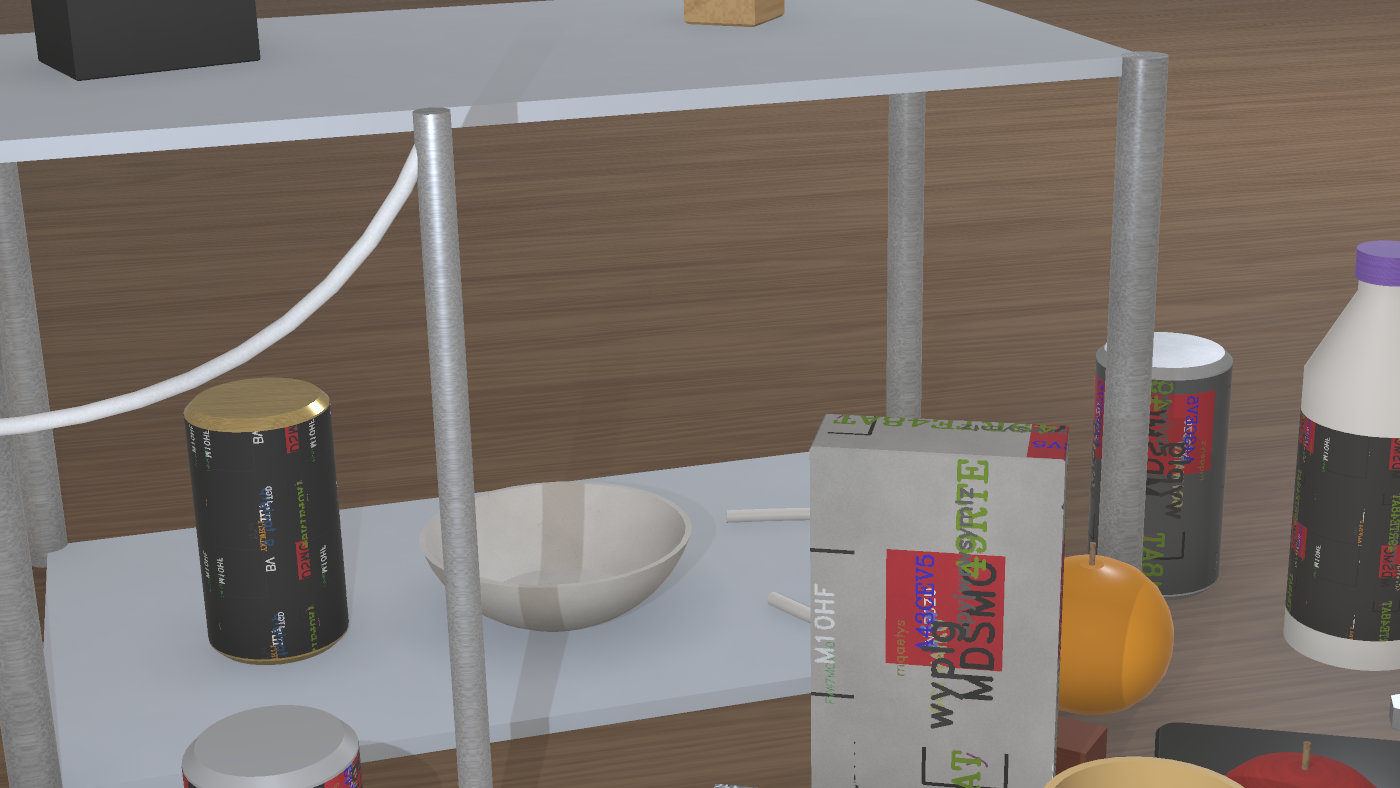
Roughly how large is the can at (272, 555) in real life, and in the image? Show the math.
True size ≈ 13.3 cm
Edge pixels: (253, 378), (285, 663)
Size in the image = √((285 - 253)² + (663 - 378)²) = 287 px
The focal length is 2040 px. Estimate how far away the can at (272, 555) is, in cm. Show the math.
Depth = focal length × true size / size in the image = 2040 × 13.3 / 287 = 94.5 cm
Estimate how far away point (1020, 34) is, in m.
0.936
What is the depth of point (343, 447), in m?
1.248
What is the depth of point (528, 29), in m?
0.983
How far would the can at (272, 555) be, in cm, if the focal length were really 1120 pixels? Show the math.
Depth = focal length × true size / size in the image = 1120 × 13.3 / 287 = 51.9 cm
